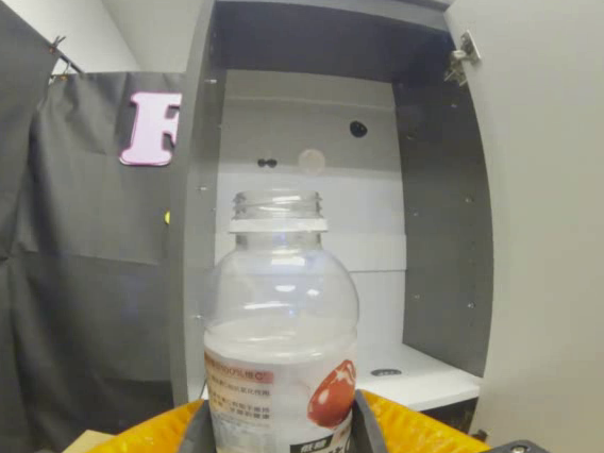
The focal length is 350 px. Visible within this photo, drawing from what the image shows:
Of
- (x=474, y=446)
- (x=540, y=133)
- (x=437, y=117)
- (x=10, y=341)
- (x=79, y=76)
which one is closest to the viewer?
(x=474, y=446)

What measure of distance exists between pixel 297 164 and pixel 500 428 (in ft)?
2.060

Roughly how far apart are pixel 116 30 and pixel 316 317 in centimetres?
340.8

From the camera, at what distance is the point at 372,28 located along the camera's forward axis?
469 millimetres

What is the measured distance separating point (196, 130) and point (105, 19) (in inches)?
114.77

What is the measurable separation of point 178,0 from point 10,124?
211.7 centimetres

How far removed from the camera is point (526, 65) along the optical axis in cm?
30.2

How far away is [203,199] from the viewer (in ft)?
1.401

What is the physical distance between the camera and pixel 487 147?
1.324 ft

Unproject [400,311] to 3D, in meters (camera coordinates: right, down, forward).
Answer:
(0.204, 0.196, 0.658)

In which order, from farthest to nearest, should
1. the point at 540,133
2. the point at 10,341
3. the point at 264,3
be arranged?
the point at 10,341 > the point at 264,3 > the point at 540,133

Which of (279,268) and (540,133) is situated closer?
(279,268)

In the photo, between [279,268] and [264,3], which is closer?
[279,268]

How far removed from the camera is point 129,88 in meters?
1.180

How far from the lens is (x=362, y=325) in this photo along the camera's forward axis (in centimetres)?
64.1

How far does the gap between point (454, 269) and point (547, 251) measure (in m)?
0.208

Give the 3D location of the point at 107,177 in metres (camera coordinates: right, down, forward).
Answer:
(-0.674, -0.195, 1.036)

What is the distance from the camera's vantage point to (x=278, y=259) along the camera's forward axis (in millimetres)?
112

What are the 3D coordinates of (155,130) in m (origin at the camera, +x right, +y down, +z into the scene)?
(-0.554, -0.420, 1.166)

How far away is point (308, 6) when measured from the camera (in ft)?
1.345

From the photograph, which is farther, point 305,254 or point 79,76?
point 79,76

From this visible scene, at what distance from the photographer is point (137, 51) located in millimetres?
2693

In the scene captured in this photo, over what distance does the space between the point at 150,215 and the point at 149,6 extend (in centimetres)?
242.5
